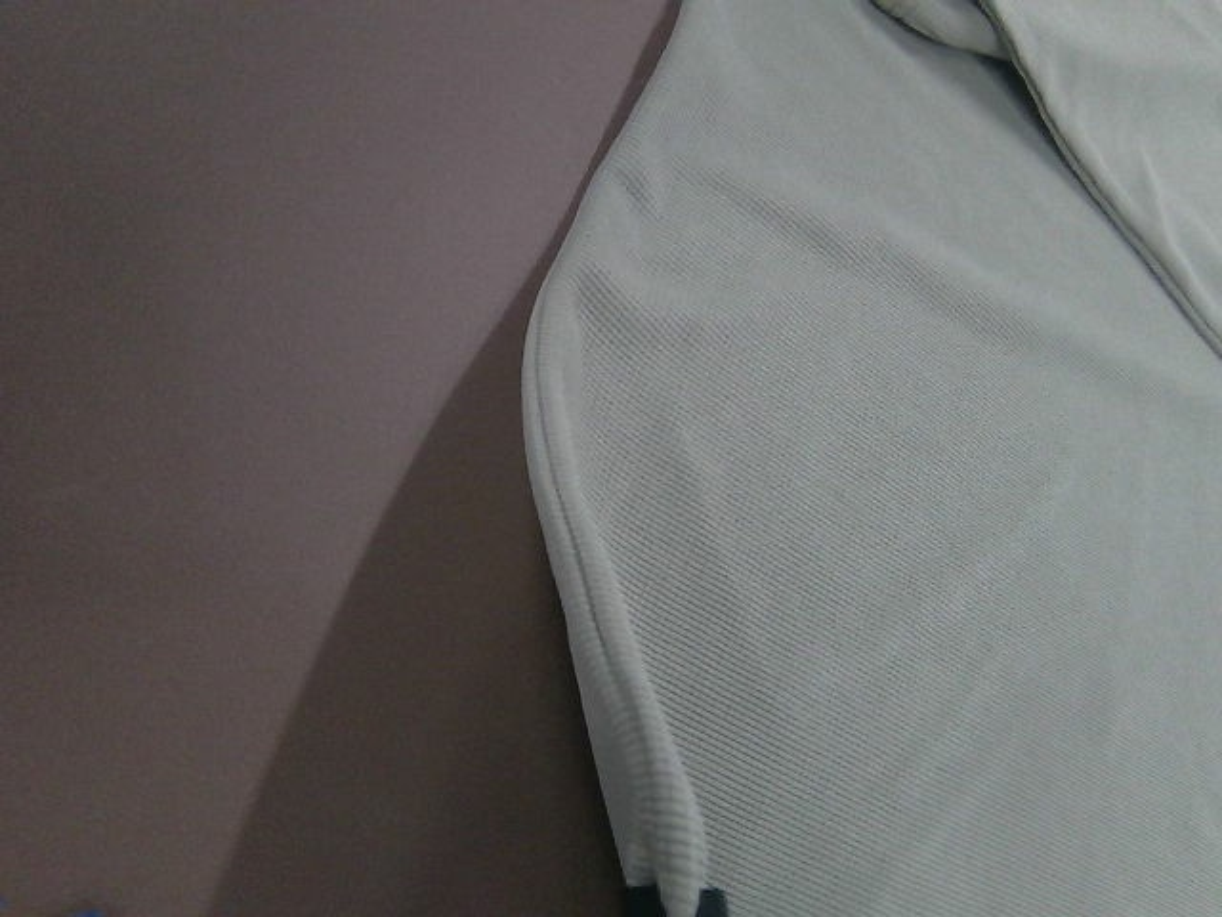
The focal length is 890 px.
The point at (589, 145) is 0.0 in above the table.
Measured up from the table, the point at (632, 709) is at 1.4 in.
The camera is 8.3 in above the table.
